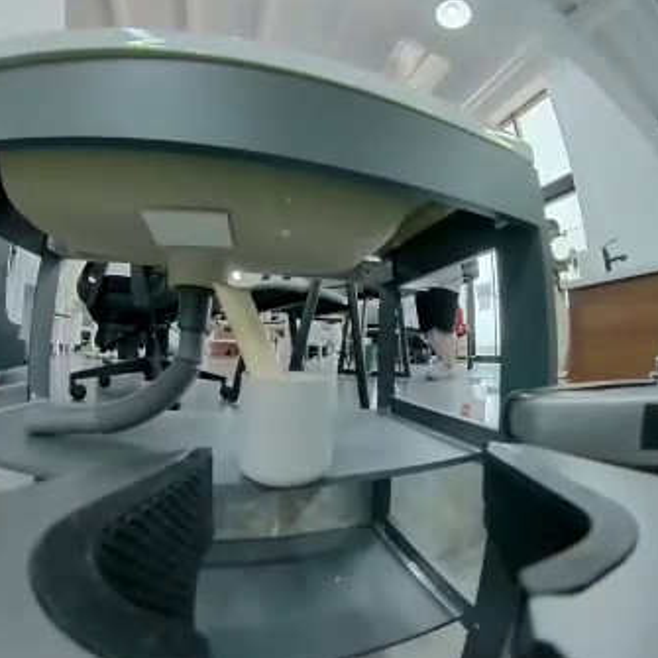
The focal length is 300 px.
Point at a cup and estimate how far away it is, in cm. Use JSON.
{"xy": [285, 411], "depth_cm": 22.9}
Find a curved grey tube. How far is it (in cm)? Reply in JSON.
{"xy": [103, 419], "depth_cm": 26.1}
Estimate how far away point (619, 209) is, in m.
2.684
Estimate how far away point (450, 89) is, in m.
4.881
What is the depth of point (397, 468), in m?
0.276
